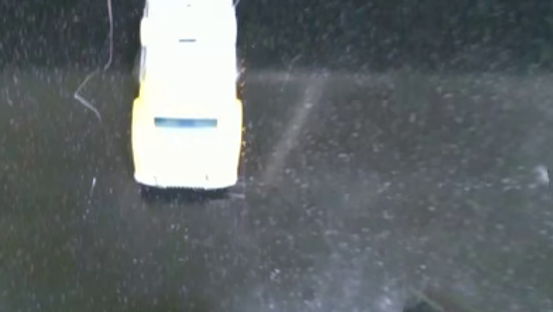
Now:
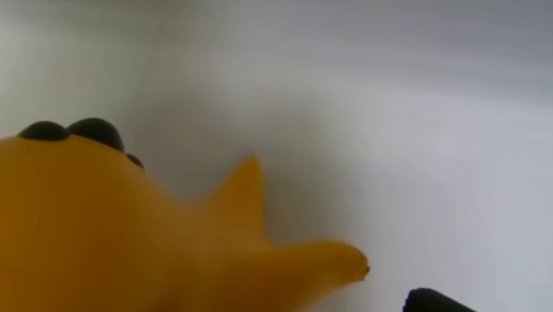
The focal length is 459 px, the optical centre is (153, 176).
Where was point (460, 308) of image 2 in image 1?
on the gripper
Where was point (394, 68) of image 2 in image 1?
out of view
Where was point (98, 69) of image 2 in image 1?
out of view
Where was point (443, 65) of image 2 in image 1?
out of view
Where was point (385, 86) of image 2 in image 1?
out of view
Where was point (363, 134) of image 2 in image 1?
out of view
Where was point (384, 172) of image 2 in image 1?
out of view
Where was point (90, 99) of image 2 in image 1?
out of view
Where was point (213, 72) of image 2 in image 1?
out of view
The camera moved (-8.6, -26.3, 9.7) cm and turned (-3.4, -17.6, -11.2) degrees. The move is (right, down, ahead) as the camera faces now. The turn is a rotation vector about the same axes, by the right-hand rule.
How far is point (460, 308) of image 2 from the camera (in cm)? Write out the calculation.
Match in image 1: it moves with the camera, so can't triangulate
Estimated depth ≈ 8.6 cm
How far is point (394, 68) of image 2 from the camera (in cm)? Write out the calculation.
Match in image 1: out of view, so can't triangulate
Estimated depth ≈ 18.8 cm
